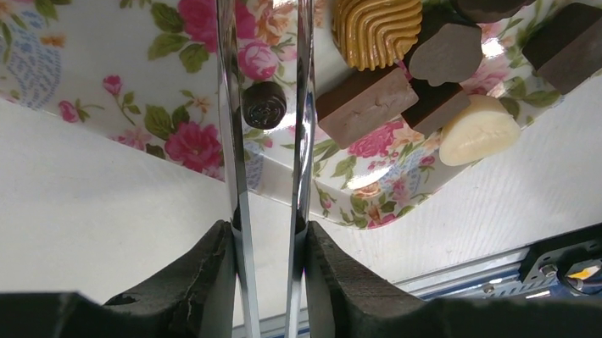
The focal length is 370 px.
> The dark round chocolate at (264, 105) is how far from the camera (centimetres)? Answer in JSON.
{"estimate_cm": 14.2}
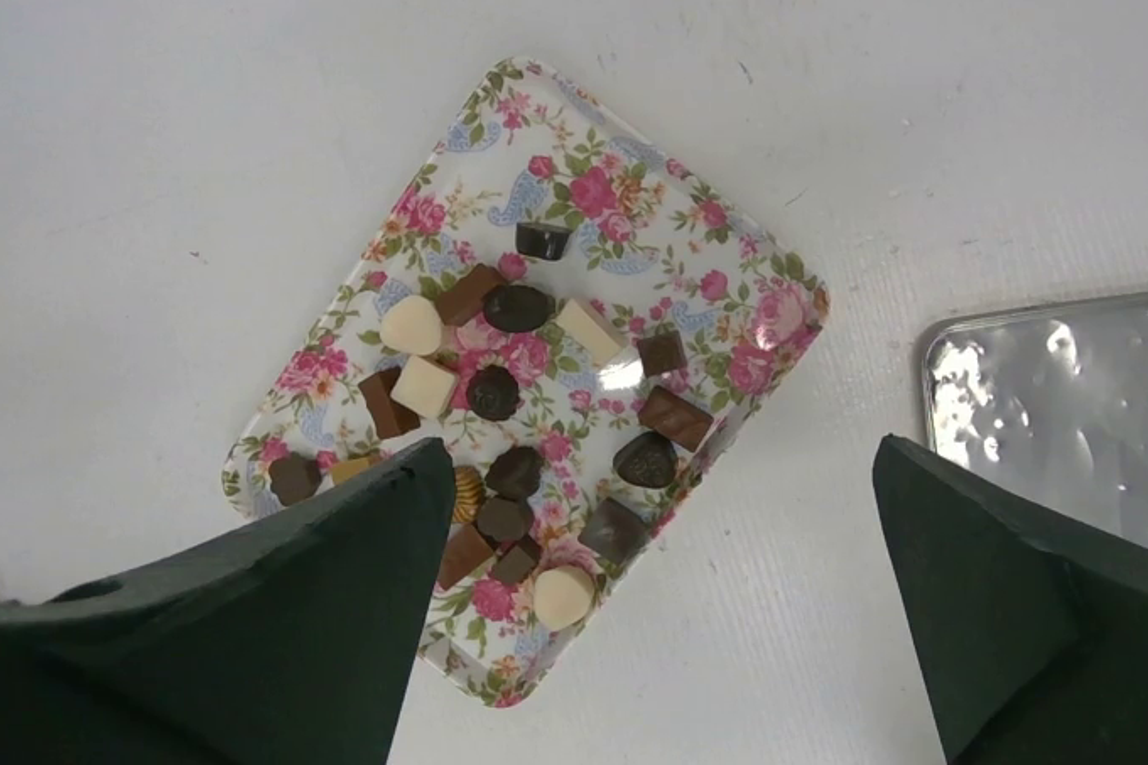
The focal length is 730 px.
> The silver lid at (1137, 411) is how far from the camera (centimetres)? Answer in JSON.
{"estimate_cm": 36.7}
